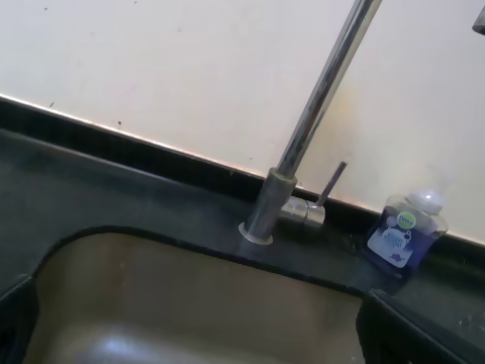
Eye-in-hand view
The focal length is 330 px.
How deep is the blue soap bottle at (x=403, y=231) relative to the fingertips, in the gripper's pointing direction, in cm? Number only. 28
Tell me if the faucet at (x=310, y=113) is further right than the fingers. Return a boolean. true
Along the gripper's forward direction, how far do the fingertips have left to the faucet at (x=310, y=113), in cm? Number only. 28
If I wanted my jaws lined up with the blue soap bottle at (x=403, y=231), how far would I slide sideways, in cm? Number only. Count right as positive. 26
